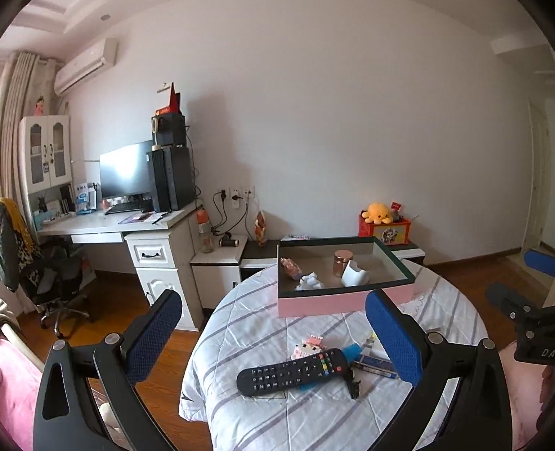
The spot at pixel x=185, y=156 has a depth from the camera of 4.1 feet.
The camera sees the spot at pixel x=364, y=96 at a depth of 4.1 feet.
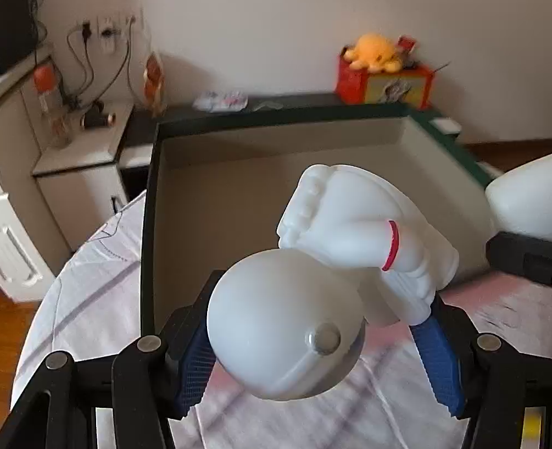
The spot at pixel x=282, y=68 has a depth from the camera of 3.8 feet.
The camera sees the spot at pixel x=252, y=436 at a depth of 0.5 feet.
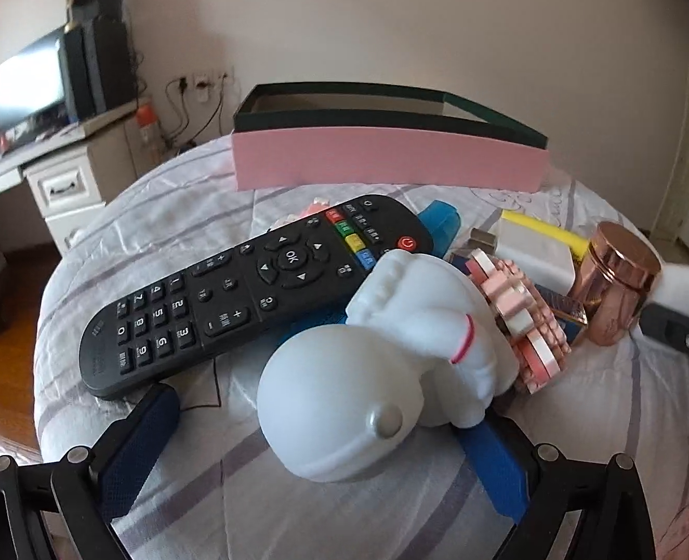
The spot at pixel x=346, y=530 has a depth from the camera of 0.2 feet.
The camera sees the spot at pixel x=329, y=351 at a depth of 0.2 feet.
